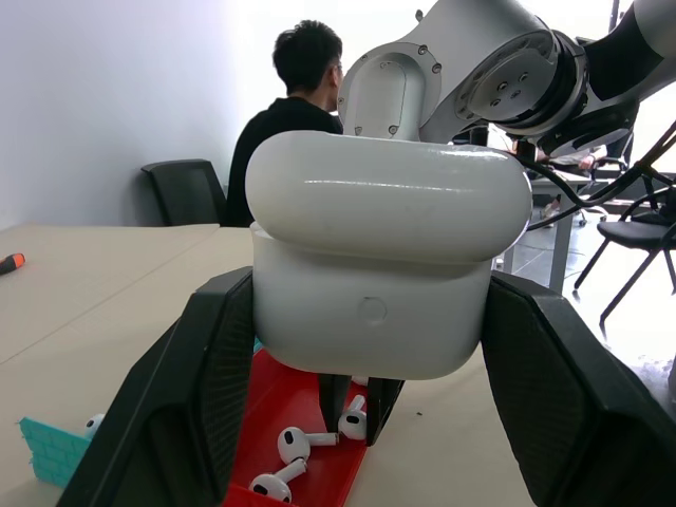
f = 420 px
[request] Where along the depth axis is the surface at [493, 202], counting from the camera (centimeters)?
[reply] It's roughly 7.5 cm from the lens.
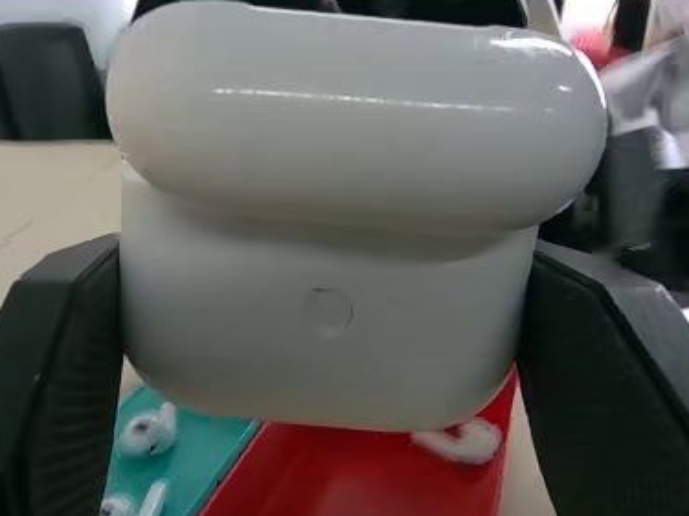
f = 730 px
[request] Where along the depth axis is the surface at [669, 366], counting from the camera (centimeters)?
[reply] It's roughly 6.9 cm from the lens.
